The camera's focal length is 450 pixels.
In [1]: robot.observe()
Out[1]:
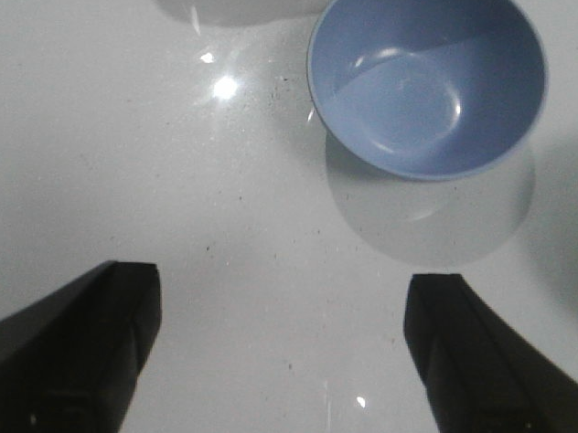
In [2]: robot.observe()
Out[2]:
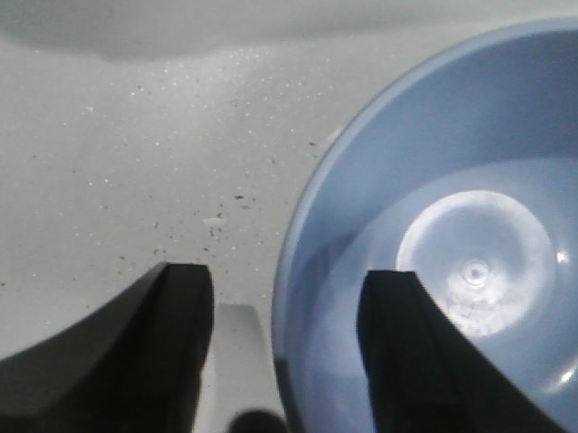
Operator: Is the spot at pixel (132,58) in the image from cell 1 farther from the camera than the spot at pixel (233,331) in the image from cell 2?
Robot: yes
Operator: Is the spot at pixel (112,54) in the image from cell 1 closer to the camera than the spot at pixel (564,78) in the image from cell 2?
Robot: no
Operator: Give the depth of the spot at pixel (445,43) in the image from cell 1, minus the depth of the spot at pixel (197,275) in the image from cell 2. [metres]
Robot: 0.190 m
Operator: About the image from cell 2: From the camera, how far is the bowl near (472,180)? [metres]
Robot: approximately 0.155 m
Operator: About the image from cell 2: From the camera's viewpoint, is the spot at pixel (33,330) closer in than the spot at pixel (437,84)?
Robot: no
